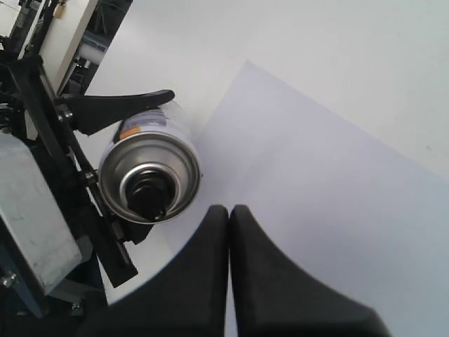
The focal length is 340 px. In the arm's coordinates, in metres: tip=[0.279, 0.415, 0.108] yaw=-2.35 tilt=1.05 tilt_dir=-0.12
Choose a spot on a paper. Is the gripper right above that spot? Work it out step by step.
Paper: pixel (354, 210)
Where the gripper would land: (383, 273)
Gap right in the picture ≈ -0.012 m
Gap up in the picture ≈ 0.040 m
Picture right, in the arm's axes = (cos(yaw), sin(yaw)) = (cos(-2.35), sin(-2.35)) = (-0.703, -0.711)
Picture up, in the arm's axes = (-sin(yaw), cos(yaw)) = (0.711, -0.703)
Move = gap right × picture right + gap up × picture up = -0.012 × (-0.703, -0.711) + 0.040 × (0.711, -0.703) = (0.037, -0.020) m
Goal = tip + move = (0.279, 0.415) + (0.037, -0.020) = (0.316, 0.395) m
Length of the move = √(0.037² + (-0.020)²) = 0.042 m
Lined up (within 0.02 m)? 0.042 ≥ 0.02, so no
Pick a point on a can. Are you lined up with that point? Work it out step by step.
Can: pixel (149, 170)
Where the gripper would land: (383, 273)
Gap right in the picture ≈ -0.061 m
Gap up in the picture ≈ 0.046 m
Picture right, in the arm's axes = (cos(yaw), sin(yaw)) = (cos(-2.35), sin(-2.35)) = (-0.703, -0.711)
Picture up, in the arm's axes = (-sin(yaw), cos(yaw)) = (0.711, -0.703)
Move = gap right × picture right + gap up × picture up = -0.061 × (-0.703, -0.711) + 0.046 × (0.711, -0.703) = (0.076, 0.011) m
Goal = tip + move = (0.279, 0.415) + (0.076, 0.011) = (0.355, 0.426) m
Length of the move = √(0.076² + 0.011²) = 0.077 m
Lined up (within 0.02 m)? 0.077 ≥ 0.02, so no
